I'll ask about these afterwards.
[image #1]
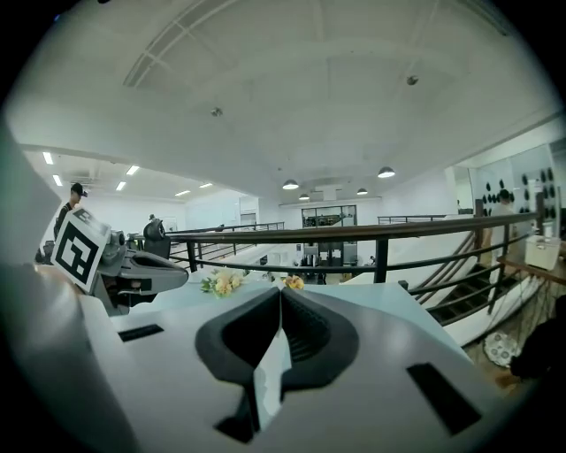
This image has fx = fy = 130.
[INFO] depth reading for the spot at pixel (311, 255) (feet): 23
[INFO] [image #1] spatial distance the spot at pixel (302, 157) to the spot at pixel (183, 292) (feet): 15
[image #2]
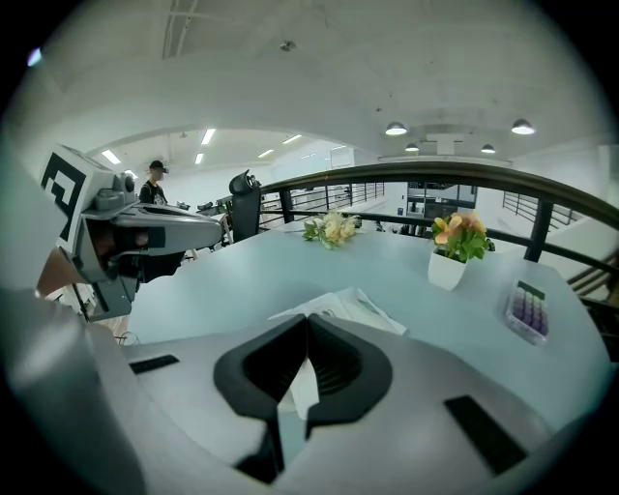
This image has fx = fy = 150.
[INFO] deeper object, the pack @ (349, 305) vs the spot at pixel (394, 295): spot at pixel (394, 295)
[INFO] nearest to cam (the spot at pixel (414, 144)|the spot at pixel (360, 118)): spot at pixel (360, 118)
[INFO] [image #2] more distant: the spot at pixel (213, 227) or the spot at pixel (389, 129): spot at pixel (389, 129)
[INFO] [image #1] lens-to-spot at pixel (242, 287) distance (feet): 2
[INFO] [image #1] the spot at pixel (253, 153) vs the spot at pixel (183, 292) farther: spot at pixel (253, 153)
